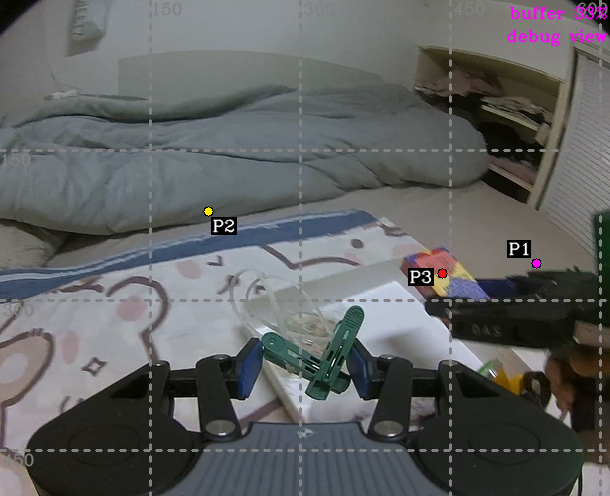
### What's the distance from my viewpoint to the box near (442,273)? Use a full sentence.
From the lens, the box near (442,273) is about 234 millimetres away.

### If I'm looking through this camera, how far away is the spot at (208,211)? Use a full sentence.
The spot at (208,211) lies at roughly 558 millimetres from the camera.

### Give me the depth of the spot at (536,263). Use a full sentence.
Seen from the camera, the spot at (536,263) lies at a depth of 599 millimetres.

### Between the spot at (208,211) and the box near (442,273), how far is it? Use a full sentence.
The distance from the box near (442,273) to the spot at (208,211) is 477 millimetres.

